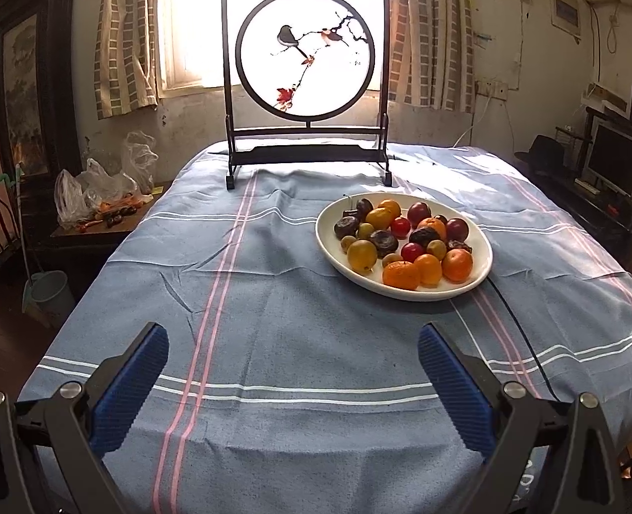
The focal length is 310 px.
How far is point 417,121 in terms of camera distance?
4.199 feet

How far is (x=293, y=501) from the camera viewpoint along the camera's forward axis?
0.163 meters

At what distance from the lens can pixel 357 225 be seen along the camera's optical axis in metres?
0.443

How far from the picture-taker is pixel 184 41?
1086mm

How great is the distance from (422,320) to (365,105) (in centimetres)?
119.3

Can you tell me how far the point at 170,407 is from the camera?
22.6 centimetres

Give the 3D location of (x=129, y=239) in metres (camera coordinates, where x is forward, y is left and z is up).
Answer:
(0.423, 0.295, 0.025)

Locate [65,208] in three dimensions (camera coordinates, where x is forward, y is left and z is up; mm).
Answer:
(916, 998, 181)

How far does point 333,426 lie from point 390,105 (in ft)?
4.448

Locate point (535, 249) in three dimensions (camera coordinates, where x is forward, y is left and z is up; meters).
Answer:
(0.448, -0.394, 0.007)

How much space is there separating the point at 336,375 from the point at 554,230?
0.548m

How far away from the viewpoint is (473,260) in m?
0.396

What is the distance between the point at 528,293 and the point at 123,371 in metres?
0.453

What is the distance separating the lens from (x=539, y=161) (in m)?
1.153

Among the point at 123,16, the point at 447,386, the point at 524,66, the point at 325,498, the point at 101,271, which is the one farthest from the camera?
the point at 524,66

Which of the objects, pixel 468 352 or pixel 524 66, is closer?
pixel 468 352

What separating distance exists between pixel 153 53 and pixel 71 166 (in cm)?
70.7

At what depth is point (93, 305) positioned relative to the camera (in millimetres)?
306

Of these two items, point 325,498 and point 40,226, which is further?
point 40,226

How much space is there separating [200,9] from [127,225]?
1.045 metres

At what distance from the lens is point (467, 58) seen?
97.2cm

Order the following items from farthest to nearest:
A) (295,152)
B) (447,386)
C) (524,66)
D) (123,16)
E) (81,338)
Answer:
(524,66) > (123,16) > (295,152) > (81,338) > (447,386)

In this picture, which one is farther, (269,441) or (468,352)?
(468,352)
